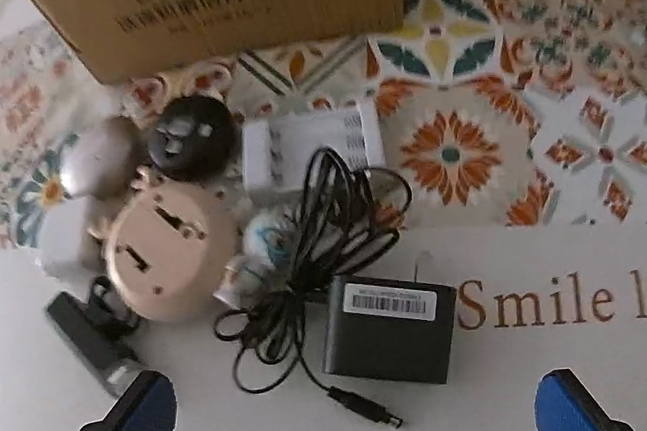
the black adapter at pixel (390, 330), width
Use millimeters.
The black adapter at pixel (390, 330) has a width of 50 mm.
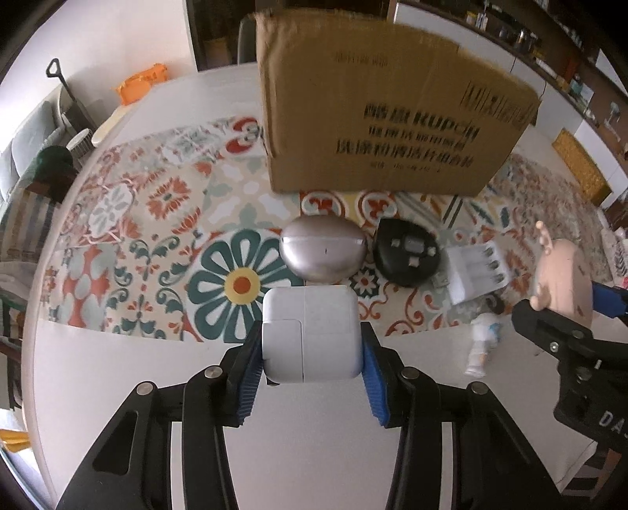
the white battery charger, width
Use millimeters.
The white battery charger has a width of 41 mm.
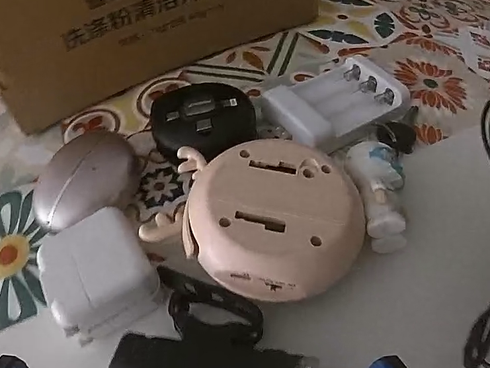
the pink round gadget, width
Use millimeters.
The pink round gadget has a width of 70 mm.
